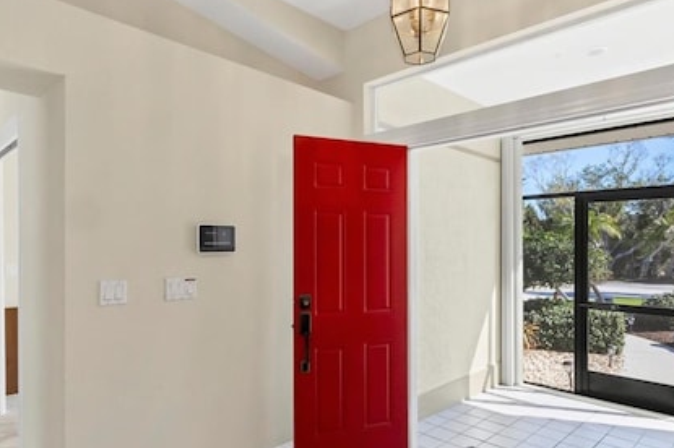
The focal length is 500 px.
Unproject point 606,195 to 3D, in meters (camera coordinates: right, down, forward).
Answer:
(2.61, -0.27, 4.77)

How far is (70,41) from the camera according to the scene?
93.4 inches

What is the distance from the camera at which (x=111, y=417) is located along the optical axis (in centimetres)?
244

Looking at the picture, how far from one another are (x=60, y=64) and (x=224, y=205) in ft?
3.48

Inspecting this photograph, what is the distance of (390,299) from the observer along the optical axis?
3.34 metres

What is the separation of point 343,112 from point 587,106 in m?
1.68

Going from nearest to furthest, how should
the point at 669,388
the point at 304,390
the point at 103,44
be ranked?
1. the point at 103,44
2. the point at 304,390
3. the point at 669,388

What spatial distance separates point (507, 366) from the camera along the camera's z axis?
5142 mm

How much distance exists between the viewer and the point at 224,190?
2.95 meters

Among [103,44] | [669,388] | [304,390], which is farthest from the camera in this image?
[669,388]

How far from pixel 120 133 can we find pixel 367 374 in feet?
6.76

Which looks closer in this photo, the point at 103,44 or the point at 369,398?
the point at 103,44

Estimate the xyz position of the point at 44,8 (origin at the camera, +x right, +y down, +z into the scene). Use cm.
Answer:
(-130, -95, 230)

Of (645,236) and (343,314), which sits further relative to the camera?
(645,236)

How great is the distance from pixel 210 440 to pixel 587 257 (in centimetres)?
396

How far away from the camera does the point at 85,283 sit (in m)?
2.36

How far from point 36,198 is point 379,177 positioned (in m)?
1.98

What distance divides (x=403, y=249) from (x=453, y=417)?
181 cm

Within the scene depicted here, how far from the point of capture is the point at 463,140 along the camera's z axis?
3.16 metres

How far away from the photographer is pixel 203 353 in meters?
2.83

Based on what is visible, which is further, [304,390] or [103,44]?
[304,390]

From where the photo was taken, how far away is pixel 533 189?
17.5 feet

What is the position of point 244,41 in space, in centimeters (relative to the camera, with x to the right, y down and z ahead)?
(-66, -130, 366)
